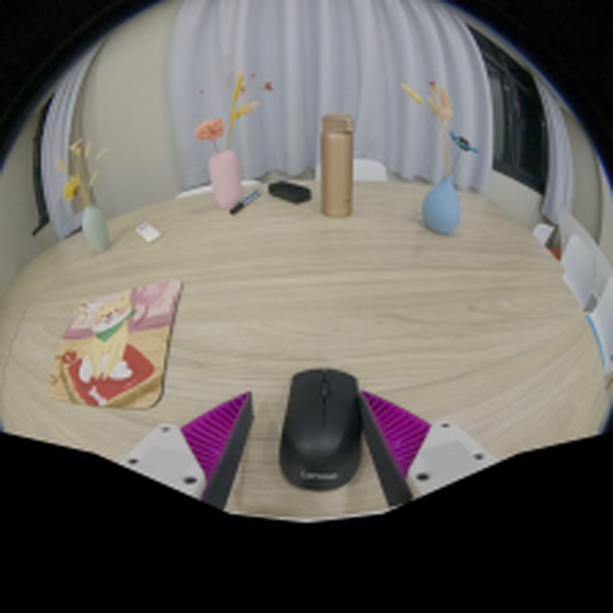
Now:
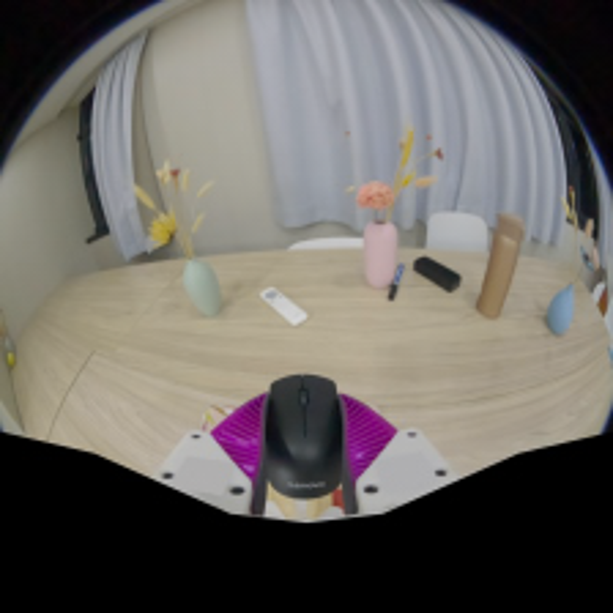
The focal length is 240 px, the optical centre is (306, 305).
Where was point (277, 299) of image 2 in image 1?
[146, 229]
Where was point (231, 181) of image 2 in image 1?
[142, 155]
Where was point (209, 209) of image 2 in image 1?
[125, 182]
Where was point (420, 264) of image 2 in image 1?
[275, 187]
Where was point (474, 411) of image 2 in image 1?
[281, 282]
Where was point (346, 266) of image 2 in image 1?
[210, 200]
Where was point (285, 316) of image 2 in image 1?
[145, 237]
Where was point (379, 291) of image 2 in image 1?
[227, 211]
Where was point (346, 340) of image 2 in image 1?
[181, 244]
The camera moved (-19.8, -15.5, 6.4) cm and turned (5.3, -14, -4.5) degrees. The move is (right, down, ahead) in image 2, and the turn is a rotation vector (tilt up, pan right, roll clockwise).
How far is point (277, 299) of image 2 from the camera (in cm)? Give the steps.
Match in image 1: (146, 229)
Lens distortion: too large to triangulate
Estimated depth ≈ 51.0 cm
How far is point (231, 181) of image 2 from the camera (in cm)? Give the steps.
Match in image 1: (142, 155)
Lens distortion: too large to triangulate
Estimated depth ≈ 99.0 cm
